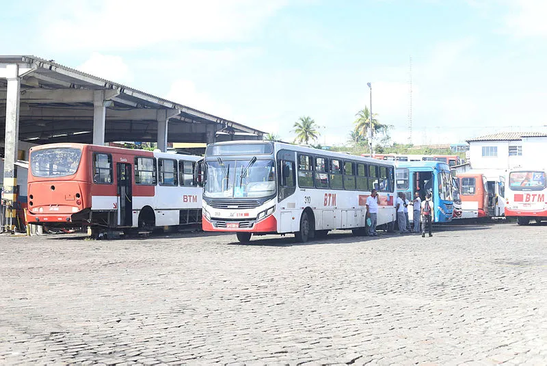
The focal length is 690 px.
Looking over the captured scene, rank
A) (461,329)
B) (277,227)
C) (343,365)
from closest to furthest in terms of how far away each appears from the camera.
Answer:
1. (343,365)
2. (461,329)
3. (277,227)

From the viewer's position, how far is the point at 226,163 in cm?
2011

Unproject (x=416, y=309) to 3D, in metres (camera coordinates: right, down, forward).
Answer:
(1.83, 1.61, 8.82)

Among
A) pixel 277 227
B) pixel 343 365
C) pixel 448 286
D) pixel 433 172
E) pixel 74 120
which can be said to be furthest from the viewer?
pixel 74 120

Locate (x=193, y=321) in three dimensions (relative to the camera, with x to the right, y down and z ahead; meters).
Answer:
(-0.90, 1.56, 7.78)

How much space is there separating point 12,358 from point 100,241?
1634 cm

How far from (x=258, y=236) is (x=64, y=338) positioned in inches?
747

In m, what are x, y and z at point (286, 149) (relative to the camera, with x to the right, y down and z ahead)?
(0.38, -1.00, 20.59)

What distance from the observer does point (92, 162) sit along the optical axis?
2206cm

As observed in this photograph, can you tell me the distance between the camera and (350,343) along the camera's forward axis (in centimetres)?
671

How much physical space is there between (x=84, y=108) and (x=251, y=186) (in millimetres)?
23217

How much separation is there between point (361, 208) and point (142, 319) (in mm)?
18949

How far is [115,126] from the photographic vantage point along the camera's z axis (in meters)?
47.2

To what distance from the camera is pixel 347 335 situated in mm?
7125

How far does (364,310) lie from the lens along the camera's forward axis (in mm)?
8719

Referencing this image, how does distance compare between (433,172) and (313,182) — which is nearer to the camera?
(313,182)

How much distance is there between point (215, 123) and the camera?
1743 inches

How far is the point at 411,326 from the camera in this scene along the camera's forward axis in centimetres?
766

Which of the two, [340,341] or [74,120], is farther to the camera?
[74,120]

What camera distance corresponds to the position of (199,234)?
27109mm

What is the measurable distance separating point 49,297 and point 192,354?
414 cm

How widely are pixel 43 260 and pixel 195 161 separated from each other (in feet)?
44.6

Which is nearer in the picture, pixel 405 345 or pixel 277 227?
pixel 405 345
